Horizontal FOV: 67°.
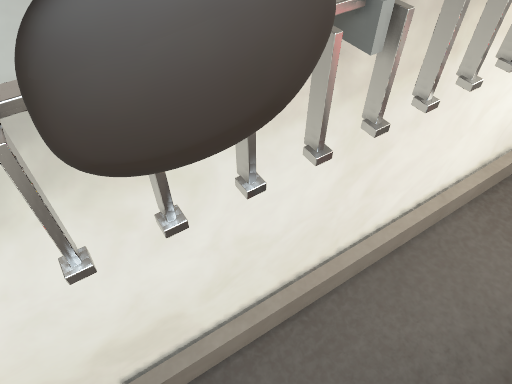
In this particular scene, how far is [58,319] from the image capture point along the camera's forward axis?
1.403 m

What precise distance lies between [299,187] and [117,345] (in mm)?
1098

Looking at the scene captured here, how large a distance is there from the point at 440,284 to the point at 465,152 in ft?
3.059

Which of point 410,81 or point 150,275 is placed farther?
point 410,81

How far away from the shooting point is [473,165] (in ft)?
9.743

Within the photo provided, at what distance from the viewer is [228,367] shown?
7.293 feet

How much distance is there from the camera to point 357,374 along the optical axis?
7.200 ft

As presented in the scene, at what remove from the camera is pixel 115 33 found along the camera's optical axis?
44.0 cm

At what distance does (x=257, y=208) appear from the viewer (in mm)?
1668

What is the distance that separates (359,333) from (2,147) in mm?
2256

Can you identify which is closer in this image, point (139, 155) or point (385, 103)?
point (139, 155)

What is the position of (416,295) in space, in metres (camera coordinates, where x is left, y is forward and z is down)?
(-1.057, 2.523, 0.682)

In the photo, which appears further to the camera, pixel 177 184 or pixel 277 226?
pixel 277 226

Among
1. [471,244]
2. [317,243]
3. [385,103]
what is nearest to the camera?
[385,103]

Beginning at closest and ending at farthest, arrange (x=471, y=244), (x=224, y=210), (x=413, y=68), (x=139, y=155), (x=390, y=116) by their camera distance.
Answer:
(x=139, y=155)
(x=224, y=210)
(x=413, y=68)
(x=390, y=116)
(x=471, y=244)

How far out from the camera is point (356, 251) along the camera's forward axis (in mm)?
2495

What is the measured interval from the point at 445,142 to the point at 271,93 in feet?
6.926

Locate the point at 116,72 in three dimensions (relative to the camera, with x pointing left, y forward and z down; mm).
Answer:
(167, 459, -143)

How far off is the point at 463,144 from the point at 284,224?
4.898 feet

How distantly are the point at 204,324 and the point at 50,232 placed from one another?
1543mm

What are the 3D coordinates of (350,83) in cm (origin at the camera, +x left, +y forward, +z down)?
(-36.3, 147.4, -41.7)

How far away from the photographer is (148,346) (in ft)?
6.280

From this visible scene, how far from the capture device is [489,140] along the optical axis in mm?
2804
